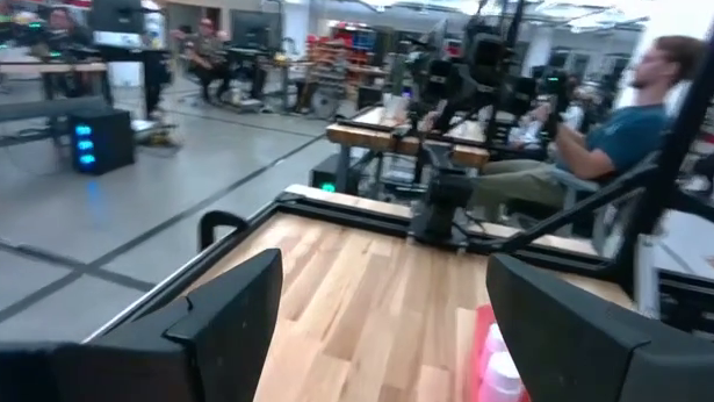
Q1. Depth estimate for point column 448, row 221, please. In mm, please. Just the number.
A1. 794

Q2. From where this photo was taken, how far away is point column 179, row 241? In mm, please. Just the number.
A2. 2364

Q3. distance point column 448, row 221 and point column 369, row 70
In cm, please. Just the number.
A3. 434.9

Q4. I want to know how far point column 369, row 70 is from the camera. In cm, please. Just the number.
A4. 479.6

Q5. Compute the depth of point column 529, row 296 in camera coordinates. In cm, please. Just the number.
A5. 8.5

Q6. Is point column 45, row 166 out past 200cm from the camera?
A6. Yes.

